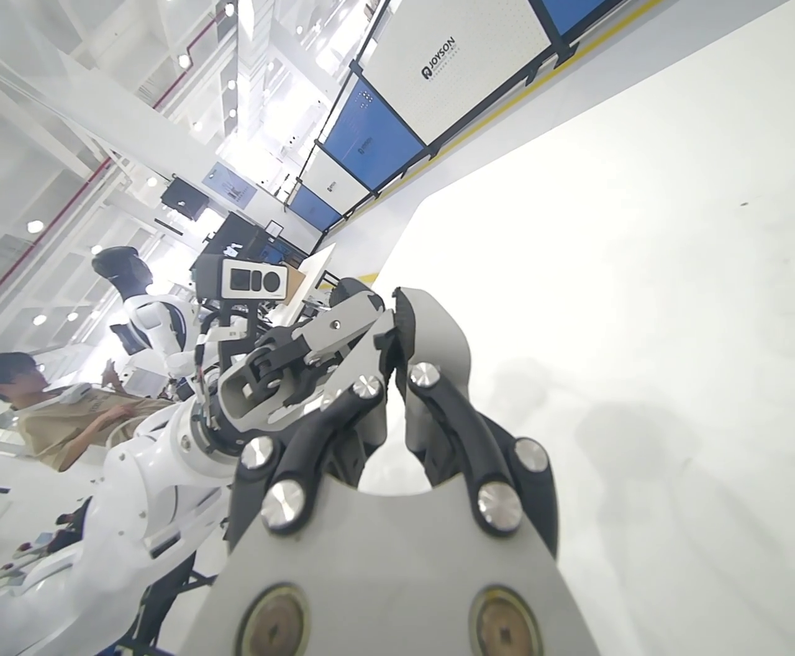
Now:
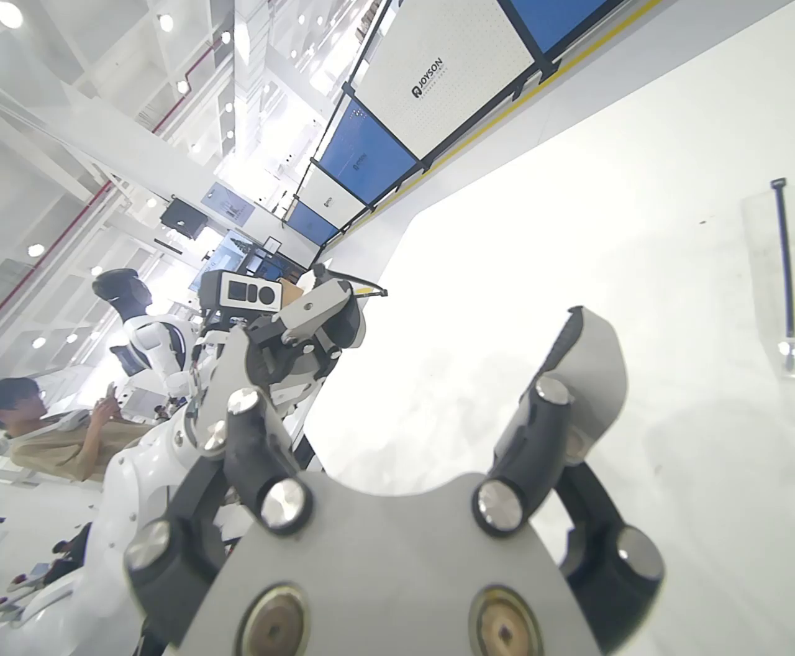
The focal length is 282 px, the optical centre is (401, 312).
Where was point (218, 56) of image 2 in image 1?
[221, 29]
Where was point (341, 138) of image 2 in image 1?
[346, 121]
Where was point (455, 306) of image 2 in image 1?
[465, 292]
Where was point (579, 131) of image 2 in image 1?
[605, 109]
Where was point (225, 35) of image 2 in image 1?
[228, 7]
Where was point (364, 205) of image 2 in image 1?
[368, 191]
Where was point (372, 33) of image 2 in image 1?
[382, 11]
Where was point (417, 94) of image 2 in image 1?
[427, 75]
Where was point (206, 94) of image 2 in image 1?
[208, 69]
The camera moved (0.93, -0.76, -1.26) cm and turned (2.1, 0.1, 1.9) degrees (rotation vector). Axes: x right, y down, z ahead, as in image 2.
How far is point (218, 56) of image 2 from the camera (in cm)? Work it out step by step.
Same point in image 1: (221, 29)
Lens distortion: small
Corrected for the turn = (221, 29) rotated by (-2.1, -0.1, -1.9) degrees = (218, 55)
Parallax in y = 55 − 56 = -1 px, too small to triangulate
Depth by eye ≈ 465.2 cm
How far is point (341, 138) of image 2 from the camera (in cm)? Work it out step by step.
Same point in image 1: (346, 121)
Lens distortion: small
Corrected for the turn = (346, 121) rotated by (-2.1, -0.1, -1.9) degrees = (341, 138)
Parallax in x = 341 − 341 = 0 px, too small to triangulate
Depth by eye ≈ 310.3 cm
